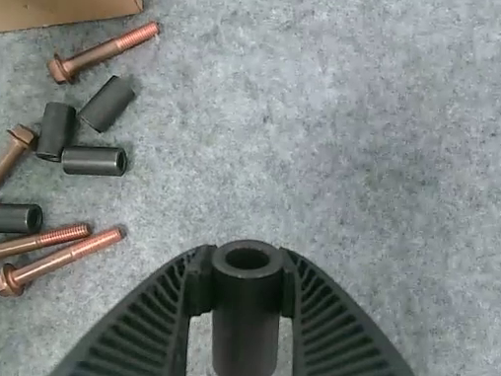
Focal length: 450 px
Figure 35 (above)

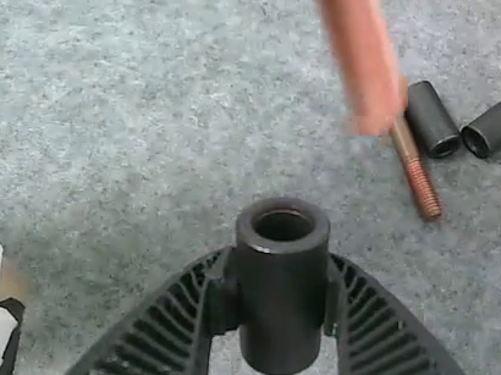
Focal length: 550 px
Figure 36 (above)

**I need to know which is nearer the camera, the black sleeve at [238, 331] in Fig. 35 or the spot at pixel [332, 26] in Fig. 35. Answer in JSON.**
{"estimate": "black sleeve at [238, 331] in Fig. 35"}

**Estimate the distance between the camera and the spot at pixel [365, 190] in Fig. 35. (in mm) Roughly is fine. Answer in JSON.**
{"estimate_mm": 274}

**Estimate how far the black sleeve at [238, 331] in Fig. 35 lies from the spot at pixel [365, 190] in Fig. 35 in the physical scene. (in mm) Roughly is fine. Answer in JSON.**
{"estimate_mm": 170}

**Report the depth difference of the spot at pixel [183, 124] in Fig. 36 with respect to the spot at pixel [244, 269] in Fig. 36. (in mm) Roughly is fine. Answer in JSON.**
{"estimate_mm": 163}

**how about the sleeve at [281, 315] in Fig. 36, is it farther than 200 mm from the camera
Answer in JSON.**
{"estimate": false}

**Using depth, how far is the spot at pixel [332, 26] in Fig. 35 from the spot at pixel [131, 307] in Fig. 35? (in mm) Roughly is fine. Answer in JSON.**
{"estimate_mm": 250}

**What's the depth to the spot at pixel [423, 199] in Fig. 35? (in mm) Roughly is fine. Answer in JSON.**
{"estimate_mm": 271}

